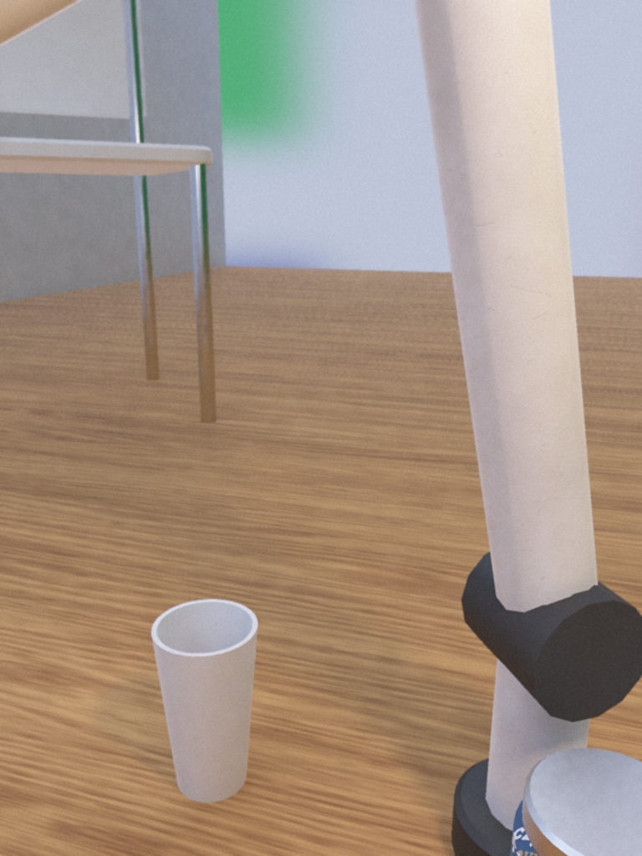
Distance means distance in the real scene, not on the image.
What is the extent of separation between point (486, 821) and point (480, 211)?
1.076 ft

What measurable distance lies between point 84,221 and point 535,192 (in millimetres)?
3510

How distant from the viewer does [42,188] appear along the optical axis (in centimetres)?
317.5

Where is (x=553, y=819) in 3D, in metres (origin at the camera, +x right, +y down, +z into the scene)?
(0.088, 0.148, 0.279)

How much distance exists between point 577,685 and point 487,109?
265mm

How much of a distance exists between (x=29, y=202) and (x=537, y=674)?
3.247m

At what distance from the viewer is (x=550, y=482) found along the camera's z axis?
0.334 m

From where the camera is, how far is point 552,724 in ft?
1.240

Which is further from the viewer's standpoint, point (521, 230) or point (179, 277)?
point (179, 277)

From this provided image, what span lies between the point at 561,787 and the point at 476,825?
13.7cm

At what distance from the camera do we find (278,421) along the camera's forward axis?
4.305 ft

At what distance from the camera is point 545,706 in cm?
35.5

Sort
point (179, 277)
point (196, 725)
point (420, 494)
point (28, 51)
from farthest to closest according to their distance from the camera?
point (179, 277) → point (28, 51) → point (420, 494) → point (196, 725)

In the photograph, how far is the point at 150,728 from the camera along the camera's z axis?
1.754 feet

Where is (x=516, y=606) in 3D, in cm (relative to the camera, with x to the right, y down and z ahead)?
(9.7, 8.9, 36.7)

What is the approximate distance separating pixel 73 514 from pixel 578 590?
0.702 metres

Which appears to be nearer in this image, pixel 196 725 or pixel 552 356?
pixel 552 356

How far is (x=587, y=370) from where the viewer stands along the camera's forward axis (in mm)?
1741

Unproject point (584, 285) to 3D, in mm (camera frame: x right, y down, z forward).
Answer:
(1343, -726, 3748)

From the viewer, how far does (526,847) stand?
0.288m

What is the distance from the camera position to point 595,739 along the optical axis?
1.723 ft

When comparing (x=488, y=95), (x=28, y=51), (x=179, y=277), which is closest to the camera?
(x=488, y=95)

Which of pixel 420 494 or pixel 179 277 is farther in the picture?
pixel 179 277
